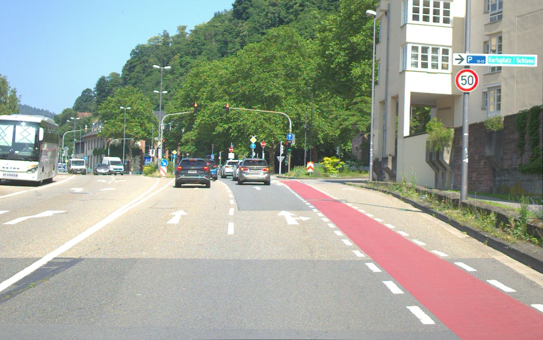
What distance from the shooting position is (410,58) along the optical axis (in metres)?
56.8

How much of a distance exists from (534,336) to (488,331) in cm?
44

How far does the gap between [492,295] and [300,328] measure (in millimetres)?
2933

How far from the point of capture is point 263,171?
54469mm

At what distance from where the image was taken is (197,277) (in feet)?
40.1

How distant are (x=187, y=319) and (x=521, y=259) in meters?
6.98

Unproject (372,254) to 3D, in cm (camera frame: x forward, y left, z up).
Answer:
(1528, -162, -137)

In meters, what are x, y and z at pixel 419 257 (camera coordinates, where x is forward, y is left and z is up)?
(14.59, -2.26, -1.36)

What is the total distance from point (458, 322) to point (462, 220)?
1288 cm

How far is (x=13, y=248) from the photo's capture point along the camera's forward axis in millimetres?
15649

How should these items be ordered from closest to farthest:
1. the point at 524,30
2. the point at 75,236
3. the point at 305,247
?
the point at 305,247
the point at 75,236
the point at 524,30

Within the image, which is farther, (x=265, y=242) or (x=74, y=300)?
(x=265, y=242)

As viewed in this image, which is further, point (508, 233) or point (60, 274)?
point (508, 233)

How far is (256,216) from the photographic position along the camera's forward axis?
23909 millimetres

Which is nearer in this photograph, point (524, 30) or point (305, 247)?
point (305, 247)

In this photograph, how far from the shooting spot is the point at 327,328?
8663 millimetres

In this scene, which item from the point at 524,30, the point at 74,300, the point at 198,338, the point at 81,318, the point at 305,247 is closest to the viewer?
the point at 198,338

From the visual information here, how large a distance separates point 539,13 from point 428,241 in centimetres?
3395

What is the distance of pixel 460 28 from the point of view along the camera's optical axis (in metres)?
56.2

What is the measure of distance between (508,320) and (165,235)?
1019 centimetres

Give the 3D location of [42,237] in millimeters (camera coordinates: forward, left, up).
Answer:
(17781, 4174, -1287)

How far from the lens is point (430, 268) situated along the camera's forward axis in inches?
516

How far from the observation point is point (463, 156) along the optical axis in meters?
45.2
